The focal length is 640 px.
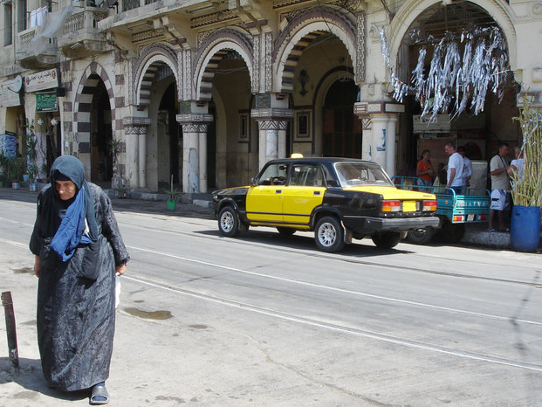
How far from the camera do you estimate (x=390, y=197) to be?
35.8 feet

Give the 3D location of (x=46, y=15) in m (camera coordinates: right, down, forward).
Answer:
(-9.96, -8.35, 28.26)

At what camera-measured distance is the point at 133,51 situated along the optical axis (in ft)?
79.9

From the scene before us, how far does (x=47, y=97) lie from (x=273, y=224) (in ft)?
68.0

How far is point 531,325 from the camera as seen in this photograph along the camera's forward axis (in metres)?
6.56

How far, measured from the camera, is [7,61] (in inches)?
1343

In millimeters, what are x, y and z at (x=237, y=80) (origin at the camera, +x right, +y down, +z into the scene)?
(-1389, -5132, 26700)

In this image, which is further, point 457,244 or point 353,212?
point 457,244

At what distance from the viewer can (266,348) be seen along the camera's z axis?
5701 millimetres

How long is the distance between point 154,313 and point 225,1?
13954 mm

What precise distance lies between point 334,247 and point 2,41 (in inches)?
1175

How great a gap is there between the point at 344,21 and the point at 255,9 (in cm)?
300

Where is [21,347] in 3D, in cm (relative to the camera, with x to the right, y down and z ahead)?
(-225, 129, 571)

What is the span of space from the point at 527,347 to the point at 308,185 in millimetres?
6701

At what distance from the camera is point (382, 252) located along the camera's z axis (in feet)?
38.2

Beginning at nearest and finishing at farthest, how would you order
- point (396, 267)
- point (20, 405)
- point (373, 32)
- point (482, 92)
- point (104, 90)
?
point (20, 405) → point (396, 267) → point (482, 92) → point (373, 32) → point (104, 90)

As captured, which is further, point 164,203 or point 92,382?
point 164,203

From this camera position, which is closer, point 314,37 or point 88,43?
point 314,37

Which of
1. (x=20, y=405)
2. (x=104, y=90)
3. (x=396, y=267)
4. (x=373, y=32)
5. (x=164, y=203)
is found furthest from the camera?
(x=104, y=90)

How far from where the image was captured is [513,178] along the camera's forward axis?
12.5 meters

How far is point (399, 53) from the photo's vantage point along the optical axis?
15.3 metres

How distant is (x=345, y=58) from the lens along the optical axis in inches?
847

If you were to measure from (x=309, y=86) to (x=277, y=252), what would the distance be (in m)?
12.8
